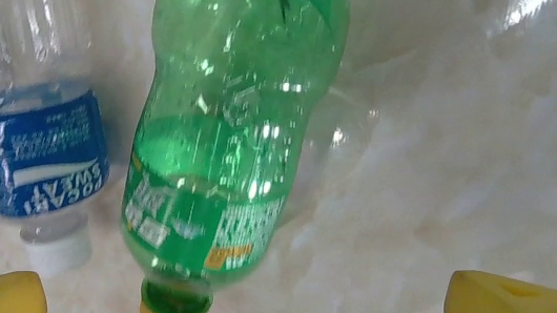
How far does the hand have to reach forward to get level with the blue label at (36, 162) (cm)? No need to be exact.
8 cm.
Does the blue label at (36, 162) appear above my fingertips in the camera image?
Yes.
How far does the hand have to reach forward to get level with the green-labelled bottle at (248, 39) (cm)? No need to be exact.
4 cm.
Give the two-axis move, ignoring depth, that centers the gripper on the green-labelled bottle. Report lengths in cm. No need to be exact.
You'd go 0 cm right and 5 cm up.
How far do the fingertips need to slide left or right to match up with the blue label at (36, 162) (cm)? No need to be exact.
Close to 9 cm left.
